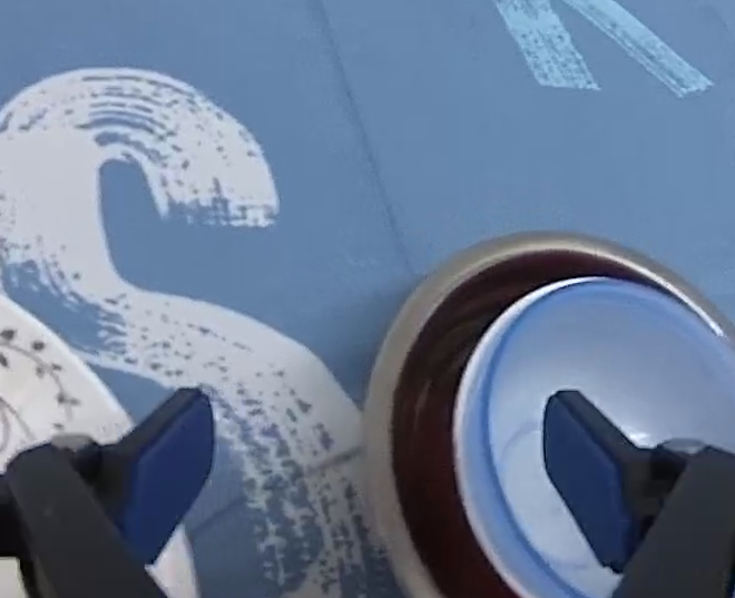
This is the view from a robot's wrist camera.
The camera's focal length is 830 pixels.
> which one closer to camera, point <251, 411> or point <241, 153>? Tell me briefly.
Point <251, 411>, I think.
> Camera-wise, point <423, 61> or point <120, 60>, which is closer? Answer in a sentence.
Point <120, 60> sits closer.
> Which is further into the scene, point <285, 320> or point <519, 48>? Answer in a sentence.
Point <519, 48> is the farther one.
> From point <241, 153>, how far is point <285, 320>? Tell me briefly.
Around 66 millimetres, point to point.
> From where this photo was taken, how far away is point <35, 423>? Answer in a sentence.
I'd estimate 198 millimetres.
